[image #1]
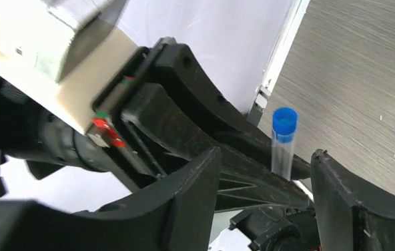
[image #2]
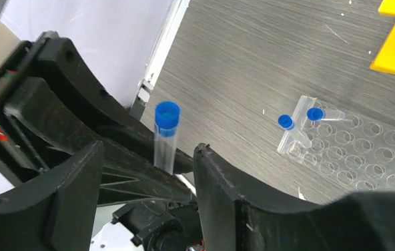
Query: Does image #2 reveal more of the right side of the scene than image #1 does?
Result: yes
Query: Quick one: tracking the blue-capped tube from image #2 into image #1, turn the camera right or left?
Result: right
